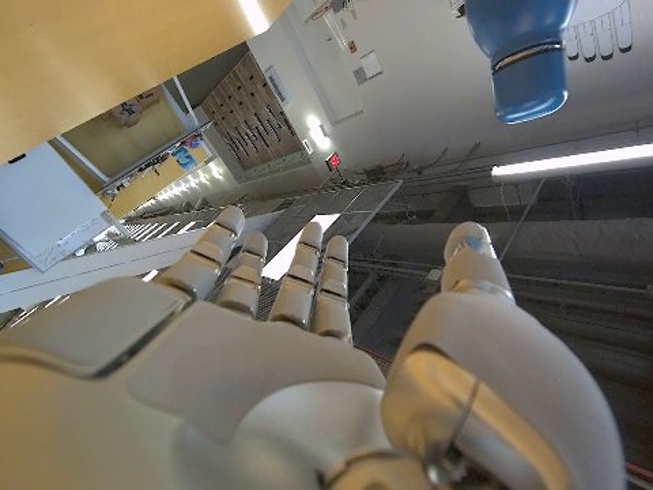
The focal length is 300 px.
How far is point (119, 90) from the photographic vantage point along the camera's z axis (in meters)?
1.070

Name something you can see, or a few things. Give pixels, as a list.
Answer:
- cap (524,63)

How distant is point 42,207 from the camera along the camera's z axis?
426.3 centimetres

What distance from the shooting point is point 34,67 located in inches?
25.59

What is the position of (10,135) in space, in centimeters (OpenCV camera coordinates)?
(-87.3, -27.8, 87.6)

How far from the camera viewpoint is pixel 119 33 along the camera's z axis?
72.4 cm

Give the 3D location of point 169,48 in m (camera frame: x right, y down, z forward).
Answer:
(-0.498, -0.577, 0.995)

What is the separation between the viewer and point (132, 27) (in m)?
0.739

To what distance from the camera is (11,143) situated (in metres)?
0.923

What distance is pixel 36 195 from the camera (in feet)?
13.635

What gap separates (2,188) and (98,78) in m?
4.507

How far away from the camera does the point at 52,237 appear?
14.809 ft
